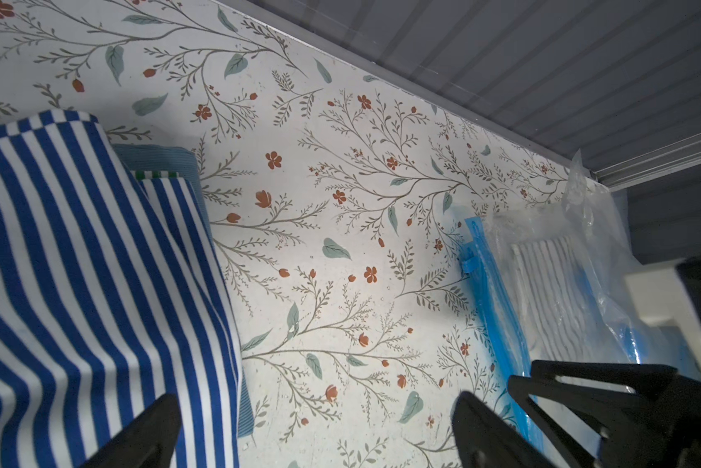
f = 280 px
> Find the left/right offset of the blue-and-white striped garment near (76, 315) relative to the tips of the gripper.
Left: 11.9 cm.
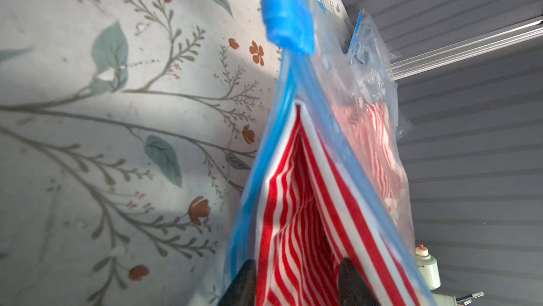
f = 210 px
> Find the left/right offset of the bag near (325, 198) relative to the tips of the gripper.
Right: 1.2 cm.
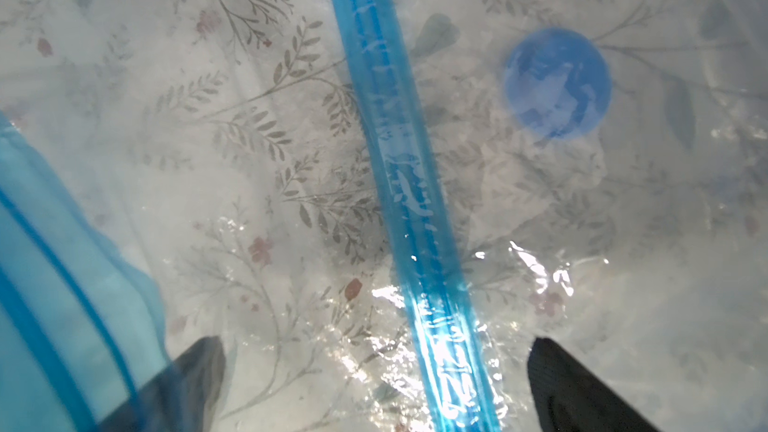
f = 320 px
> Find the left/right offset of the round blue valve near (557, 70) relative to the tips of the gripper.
Right: 9.2 cm.
